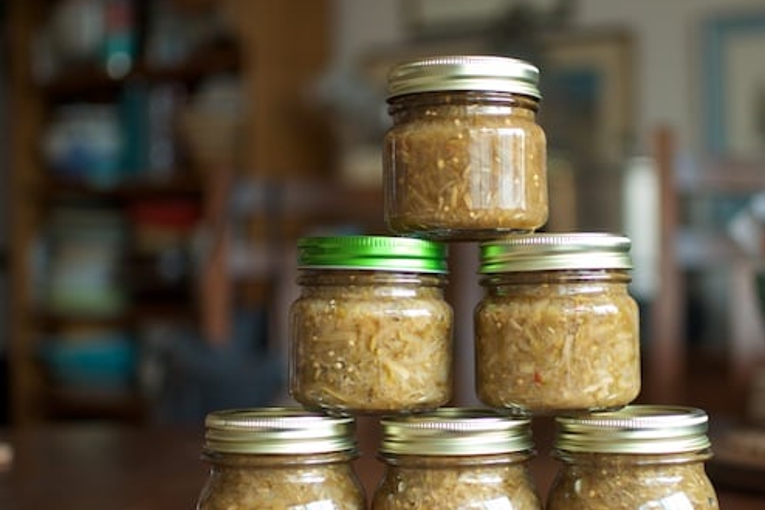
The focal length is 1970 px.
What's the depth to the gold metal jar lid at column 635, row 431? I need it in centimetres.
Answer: The camera is 93.6 cm from the gold metal jar lid at column 635, row 431.
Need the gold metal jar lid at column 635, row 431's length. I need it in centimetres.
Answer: Estimated 7.1 cm.
